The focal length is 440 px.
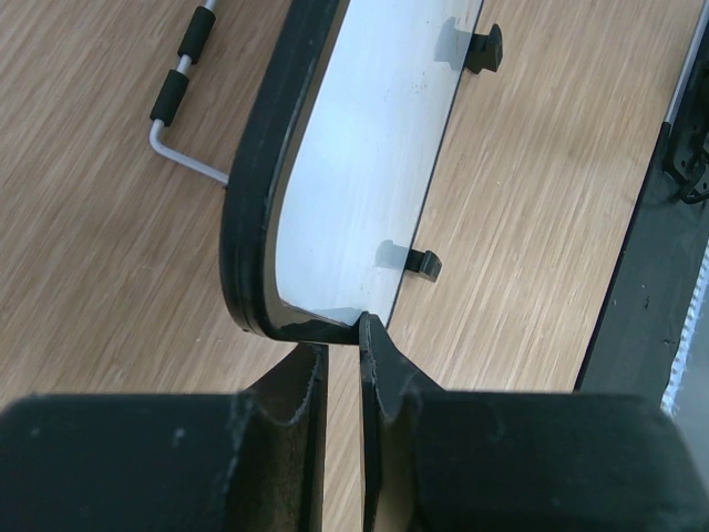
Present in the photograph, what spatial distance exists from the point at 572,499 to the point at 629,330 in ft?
1.369

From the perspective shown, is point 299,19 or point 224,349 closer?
point 299,19

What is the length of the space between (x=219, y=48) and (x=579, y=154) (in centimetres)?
28.5

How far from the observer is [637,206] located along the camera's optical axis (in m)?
0.387

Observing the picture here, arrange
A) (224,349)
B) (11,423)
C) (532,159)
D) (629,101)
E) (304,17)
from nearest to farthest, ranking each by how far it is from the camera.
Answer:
(11,423)
(304,17)
(224,349)
(532,159)
(629,101)

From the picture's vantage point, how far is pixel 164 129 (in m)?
0.219

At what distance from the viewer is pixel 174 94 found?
8.47 inches

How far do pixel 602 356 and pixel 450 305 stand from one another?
0.166 meters

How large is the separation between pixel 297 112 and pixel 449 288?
0.242m

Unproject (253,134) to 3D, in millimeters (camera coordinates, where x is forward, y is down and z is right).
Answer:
(70, -22, -17)

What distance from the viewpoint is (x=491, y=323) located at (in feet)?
1.029

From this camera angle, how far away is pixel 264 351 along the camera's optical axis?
0.242 metres

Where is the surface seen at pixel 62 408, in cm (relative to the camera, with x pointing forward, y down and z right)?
(3.3, 1.1, -2.3)

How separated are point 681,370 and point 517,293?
22.4 cm

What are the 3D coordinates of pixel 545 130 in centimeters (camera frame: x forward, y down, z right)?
(33.5, -10.7, 14.7)

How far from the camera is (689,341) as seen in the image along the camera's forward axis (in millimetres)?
417

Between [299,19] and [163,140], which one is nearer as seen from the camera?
[299,19]

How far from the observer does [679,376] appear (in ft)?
1.344

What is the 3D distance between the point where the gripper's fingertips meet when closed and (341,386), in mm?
125

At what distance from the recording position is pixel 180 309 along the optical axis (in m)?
0.223

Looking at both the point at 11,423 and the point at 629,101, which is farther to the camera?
the point at 629,101

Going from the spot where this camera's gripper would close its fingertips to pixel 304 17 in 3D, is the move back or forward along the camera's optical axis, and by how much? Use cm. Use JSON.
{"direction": "back", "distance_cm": 7.9}

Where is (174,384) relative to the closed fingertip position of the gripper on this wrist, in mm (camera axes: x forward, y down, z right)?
(73, 41, -90)

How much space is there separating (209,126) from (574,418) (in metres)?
0.232

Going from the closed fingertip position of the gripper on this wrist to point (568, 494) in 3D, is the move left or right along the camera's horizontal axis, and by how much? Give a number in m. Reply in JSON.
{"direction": "right", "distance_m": 0.018}

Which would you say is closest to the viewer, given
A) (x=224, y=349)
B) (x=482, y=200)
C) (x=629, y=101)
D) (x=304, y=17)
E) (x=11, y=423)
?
(x=11, y=423)

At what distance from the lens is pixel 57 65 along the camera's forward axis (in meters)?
0.199
